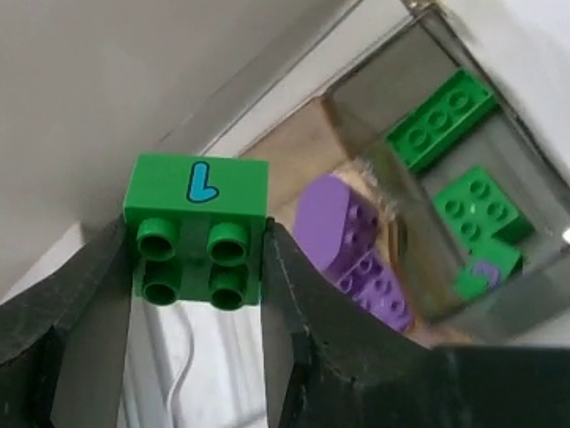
As for the point at (333, 32) and the point at (351, 119), the farther away is the point at (333, 32).
From where the picture was taken, the point at (311, 144) is about 0.40 m away.
Of the two, the point at (412, 101) and the point at (60, 198), the one nearest the camera is the point at (412, 101).
